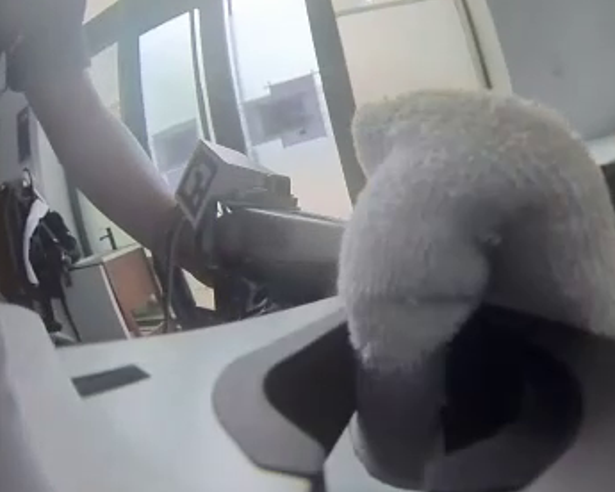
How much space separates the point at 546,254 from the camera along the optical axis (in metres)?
0.053

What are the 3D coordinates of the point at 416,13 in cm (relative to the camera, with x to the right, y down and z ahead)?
(64.9, -156.5, 127.7)

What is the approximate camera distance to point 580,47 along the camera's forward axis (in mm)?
779

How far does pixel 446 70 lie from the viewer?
135.1 centimetres

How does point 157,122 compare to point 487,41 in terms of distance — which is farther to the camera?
point 157,122

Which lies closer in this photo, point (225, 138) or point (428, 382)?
point (428, 382)

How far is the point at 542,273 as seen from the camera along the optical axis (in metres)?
0.056

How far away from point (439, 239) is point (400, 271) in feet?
0.042

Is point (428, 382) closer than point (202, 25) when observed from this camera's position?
Yes

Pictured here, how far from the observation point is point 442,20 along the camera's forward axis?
4.069ft

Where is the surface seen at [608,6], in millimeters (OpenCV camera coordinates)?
(1964, -1524, 560)

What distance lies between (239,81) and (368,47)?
935 millimetres

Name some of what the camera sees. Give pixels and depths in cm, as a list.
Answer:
- cloth (476, 214): 5.8 cm

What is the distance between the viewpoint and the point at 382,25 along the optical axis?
1371 mm

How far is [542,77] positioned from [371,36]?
1.180 metres

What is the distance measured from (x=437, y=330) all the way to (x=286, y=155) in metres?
1.831

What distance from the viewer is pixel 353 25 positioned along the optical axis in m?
1.420

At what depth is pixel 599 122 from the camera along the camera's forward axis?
35.69 inches
